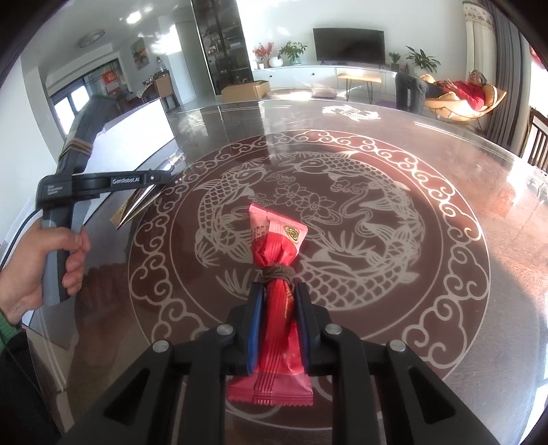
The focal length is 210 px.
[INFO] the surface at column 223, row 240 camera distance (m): 0.17
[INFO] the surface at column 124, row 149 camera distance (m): 0.27
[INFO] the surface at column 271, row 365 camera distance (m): 0.08
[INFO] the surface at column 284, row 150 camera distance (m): 0.25
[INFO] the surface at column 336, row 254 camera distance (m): 0.14
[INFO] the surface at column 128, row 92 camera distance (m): 2.96
